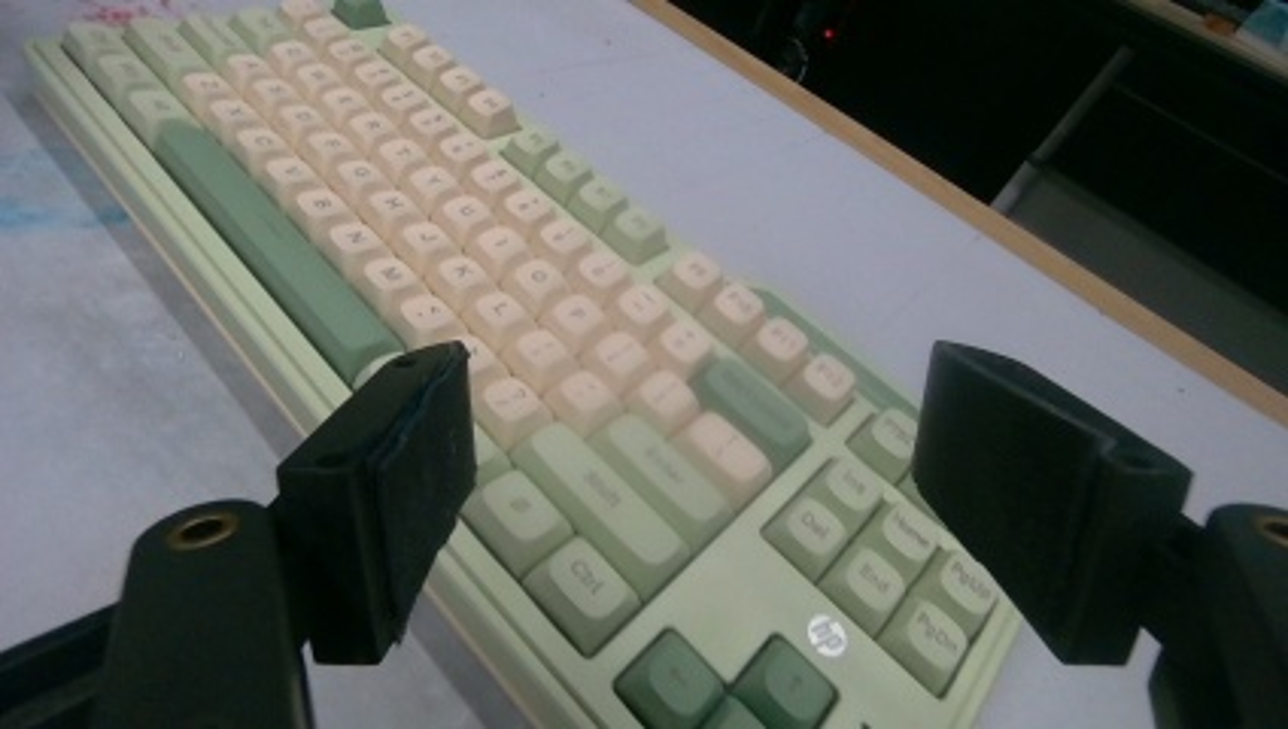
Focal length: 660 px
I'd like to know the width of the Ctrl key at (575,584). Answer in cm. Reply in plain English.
The real width of the Ctrl key at (575,584) is roughly 2.1 cm.
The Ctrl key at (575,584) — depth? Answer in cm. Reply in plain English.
The depth of the Ctrl key at (575,584) is 14.9 cm.
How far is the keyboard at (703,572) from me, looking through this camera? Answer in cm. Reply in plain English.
The range from the camera to the keyboard at (703,572) is 16.5 cm.
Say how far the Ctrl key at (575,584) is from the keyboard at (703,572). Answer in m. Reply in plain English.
The distance separating the Ctrl key at (575,584) and the keyboard at (703,572) is roughly 0.034 m.
